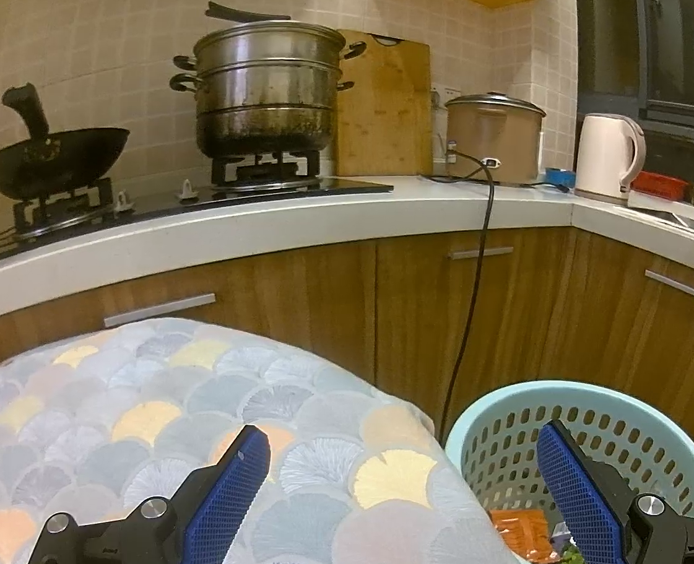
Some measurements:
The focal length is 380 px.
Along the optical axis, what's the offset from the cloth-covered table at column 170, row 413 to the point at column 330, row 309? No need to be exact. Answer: Approx. 27 centimeters
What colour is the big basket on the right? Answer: Pale turquoise
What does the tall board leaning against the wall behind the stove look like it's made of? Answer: It seems to be made of wood or bamboo.
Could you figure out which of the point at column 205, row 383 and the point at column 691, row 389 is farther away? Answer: The point at column 691, row 389
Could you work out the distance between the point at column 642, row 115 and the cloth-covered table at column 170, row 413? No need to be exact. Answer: Approx. 146 centimeters
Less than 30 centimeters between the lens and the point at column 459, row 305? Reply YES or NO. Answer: NO
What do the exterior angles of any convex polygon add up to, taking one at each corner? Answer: They always add up to 360 degrees.
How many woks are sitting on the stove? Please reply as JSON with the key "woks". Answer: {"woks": 1}
